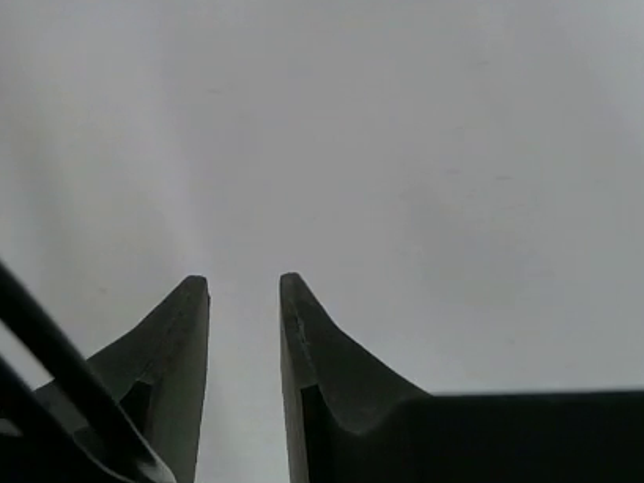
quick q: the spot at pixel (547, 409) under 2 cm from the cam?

nope

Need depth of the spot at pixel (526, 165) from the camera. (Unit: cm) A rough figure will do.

about 44 cm

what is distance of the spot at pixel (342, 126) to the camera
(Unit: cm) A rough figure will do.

about 44 cm

